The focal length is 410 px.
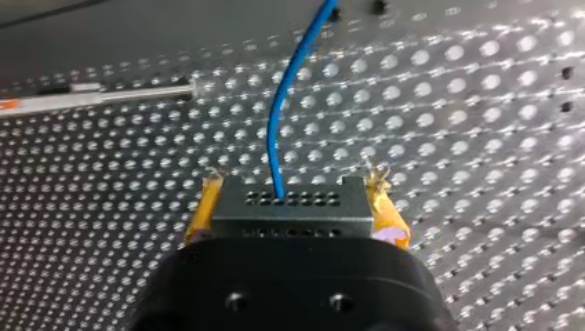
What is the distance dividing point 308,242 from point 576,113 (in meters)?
0.231

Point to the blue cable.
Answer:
(275, 117)

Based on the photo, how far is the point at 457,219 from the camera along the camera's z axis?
284 millimetres

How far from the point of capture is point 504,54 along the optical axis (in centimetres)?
24.8

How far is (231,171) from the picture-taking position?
34.3cm

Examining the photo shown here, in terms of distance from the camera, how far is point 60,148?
0.410 meters

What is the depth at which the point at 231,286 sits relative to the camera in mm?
75

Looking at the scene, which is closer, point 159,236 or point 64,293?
point 159,236

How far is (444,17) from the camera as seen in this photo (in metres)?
0.255

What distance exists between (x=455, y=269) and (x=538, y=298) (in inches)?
2.13

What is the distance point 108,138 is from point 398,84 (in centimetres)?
26.5

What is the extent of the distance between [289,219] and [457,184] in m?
0.207

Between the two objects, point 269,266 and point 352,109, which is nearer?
point 269,266

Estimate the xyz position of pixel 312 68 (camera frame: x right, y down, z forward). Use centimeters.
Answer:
(1.5, -7.2, 29.4)

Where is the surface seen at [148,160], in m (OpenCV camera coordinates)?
(-0.130, -0.008, 0.375)

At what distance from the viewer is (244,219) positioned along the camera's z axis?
0.344ft

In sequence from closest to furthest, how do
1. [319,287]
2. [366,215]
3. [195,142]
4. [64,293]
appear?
[319,287], [366,215], [195,142], [64,293]

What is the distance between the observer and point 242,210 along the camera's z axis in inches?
4.26

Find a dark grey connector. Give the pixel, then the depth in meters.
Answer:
[289, 207], 0.109 meters
